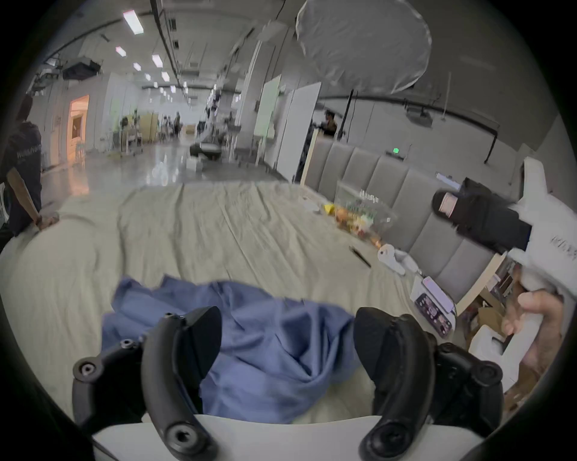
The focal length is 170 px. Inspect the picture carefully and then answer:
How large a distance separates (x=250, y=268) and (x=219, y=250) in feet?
0.321

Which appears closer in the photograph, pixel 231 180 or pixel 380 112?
pixel 231 180

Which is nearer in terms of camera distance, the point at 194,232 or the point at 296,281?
the point at 296,281

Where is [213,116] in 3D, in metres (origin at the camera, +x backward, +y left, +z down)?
(-2.821, 1.576, -2.408)

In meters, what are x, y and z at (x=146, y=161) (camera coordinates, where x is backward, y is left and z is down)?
(-2.748, 3.190, -1.577)

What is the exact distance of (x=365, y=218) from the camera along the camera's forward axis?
1.963 ft

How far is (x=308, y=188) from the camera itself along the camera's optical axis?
42.98 inches

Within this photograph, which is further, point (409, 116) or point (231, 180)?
point (409, 116)

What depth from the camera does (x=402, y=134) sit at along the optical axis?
15.918 feet

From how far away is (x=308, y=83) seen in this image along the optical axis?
496.0 cm

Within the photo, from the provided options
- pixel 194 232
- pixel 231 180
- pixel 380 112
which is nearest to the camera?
pixel 194 232

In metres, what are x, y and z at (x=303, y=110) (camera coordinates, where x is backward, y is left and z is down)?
(-2.374, -0.251, -1.999)

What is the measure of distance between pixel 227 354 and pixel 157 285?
197mm

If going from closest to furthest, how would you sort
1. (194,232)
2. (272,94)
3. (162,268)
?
(162,268) < (194,232) < (272,94)

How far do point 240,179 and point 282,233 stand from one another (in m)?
2.399

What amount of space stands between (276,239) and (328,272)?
186 mm

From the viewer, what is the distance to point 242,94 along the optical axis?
13.766 ft

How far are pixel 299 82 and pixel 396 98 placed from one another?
12.114 ft

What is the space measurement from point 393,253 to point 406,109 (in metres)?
6.788

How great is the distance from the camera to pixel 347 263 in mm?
497

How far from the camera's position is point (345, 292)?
393 mm

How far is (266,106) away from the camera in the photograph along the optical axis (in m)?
3.269

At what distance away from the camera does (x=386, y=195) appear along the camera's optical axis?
0.663 meters
